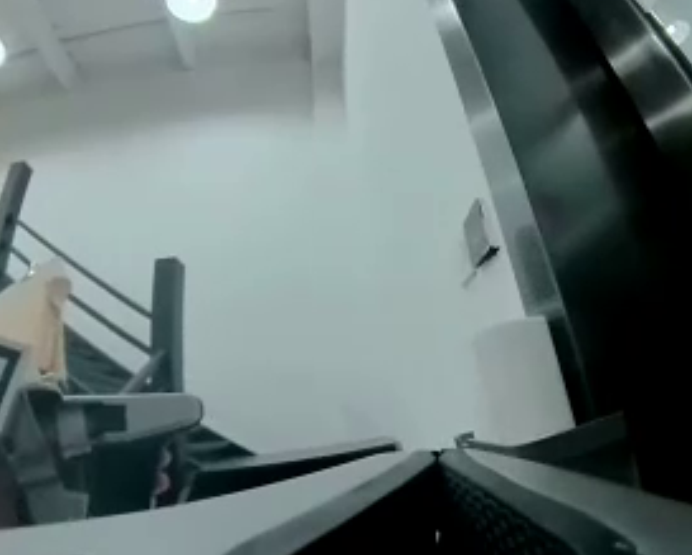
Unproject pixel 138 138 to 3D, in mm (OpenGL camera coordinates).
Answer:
(-2609, 1661, -4471)

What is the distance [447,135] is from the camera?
0.717 metres

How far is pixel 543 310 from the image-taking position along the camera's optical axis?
0.333 m

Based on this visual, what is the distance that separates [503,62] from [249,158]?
13.877ft

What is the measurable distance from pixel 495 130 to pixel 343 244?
3480 millimetres

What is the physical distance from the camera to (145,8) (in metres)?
4.203

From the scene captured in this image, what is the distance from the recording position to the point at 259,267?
12.599 ft

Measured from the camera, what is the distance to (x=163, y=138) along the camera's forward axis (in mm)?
4457

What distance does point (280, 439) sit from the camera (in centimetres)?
330.5

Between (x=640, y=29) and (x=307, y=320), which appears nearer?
(x=640, y=29)

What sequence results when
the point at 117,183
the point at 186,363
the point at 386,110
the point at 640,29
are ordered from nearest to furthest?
the point at 640,29, the point at 386,110, the point at 186,363, the point at 117,183

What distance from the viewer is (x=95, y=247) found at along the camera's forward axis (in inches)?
156.63

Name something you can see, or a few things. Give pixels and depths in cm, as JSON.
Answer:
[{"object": "roll", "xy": [518, 368], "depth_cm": 29.4}]

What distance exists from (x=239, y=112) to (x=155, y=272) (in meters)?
2.878

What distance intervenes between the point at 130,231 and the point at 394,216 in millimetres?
3606

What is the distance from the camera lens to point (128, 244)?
156.54 inches

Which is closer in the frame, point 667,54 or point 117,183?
point 667,54

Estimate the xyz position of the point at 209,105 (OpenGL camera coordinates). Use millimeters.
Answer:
(-1785, 2128, -4615)
